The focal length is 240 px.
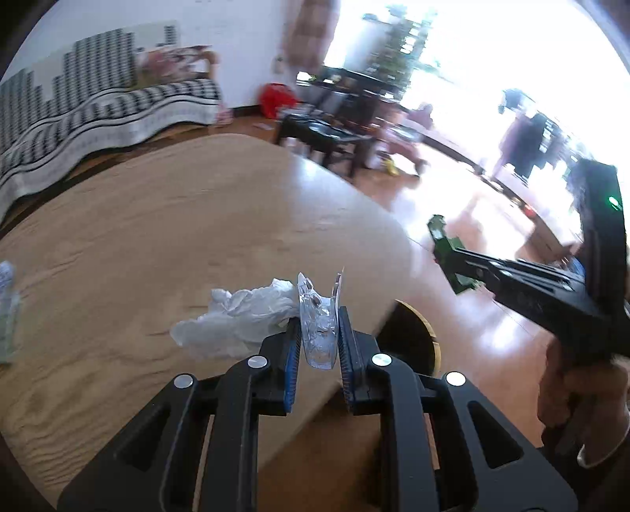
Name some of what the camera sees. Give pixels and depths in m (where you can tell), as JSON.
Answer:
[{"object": "clear pill blister pack", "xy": [318, 315]}, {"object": "green shell", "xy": [440, 231], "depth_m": 0.200}, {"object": "crumpled white wrapper", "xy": [236, 311], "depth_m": 0.117}]

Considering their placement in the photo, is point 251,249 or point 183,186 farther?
point 183,186

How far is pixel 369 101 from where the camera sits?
1.214 m

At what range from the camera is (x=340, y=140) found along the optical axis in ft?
3.722

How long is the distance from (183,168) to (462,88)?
316.7 cm

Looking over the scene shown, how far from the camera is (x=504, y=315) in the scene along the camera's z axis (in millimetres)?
960

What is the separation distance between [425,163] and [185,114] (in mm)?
1740

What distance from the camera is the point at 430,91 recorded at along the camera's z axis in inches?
89.02

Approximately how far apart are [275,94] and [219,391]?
8.022ft

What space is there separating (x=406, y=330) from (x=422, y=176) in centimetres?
174.1

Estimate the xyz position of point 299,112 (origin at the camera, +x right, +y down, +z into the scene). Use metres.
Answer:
(-0.178, -1.425, 2.104)

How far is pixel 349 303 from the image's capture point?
0.254 m

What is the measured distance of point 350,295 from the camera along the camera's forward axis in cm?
26.1

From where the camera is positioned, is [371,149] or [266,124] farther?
[266,124]

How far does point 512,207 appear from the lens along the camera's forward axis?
225.8cm

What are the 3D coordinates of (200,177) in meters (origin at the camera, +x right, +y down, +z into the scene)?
(-0.193, -0.131, 0.355)

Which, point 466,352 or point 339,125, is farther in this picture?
point 339,125

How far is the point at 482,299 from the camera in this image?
1003 millimetres
